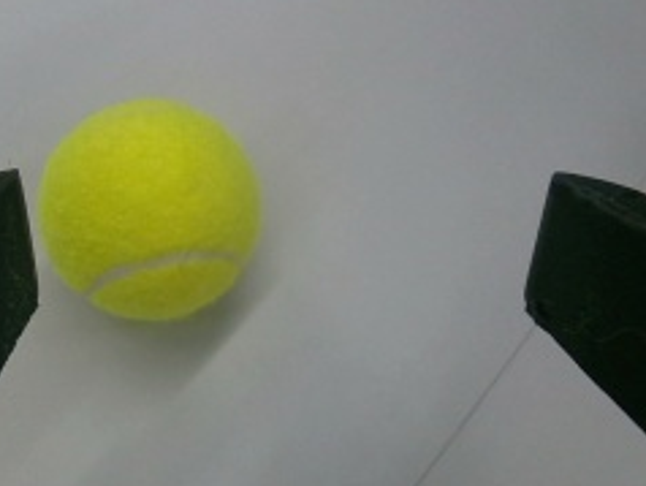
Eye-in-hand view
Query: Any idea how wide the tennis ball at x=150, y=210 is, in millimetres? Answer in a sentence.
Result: My estimate is 62 mm.
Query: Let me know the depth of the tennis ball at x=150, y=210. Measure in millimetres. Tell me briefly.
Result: Roughly 151 mm from the viewpoint.
